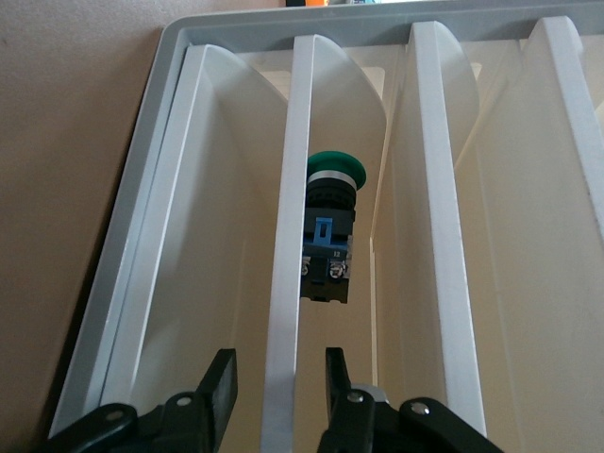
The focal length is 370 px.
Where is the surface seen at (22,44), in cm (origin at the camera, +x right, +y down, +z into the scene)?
(-9.8, -6.4, 12.6)

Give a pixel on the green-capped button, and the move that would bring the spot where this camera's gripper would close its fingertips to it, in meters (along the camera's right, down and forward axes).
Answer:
(330, 227), offset (0.023, -0.064, 0.013)

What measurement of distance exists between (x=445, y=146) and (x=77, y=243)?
16.9cm

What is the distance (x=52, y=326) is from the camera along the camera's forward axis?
143 millimetres

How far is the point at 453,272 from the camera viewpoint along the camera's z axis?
0.145 meters

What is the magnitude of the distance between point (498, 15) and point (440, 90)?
2.72 inches

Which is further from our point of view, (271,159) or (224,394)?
(271,159)

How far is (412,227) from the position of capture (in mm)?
188

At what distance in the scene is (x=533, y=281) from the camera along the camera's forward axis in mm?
193

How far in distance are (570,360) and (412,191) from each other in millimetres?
105

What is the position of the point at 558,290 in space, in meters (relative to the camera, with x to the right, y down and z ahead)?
(0.121, 0.028, 0.173)

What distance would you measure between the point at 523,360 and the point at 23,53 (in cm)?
26.5

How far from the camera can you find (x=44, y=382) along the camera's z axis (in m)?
0.140

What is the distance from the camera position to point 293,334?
0.469ft

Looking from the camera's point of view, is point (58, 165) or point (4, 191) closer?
point (4, 191)

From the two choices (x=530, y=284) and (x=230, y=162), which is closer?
(x=530, y=284)

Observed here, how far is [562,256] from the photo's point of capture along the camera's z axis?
17.2 centimetres

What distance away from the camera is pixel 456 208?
15.7 centimetres
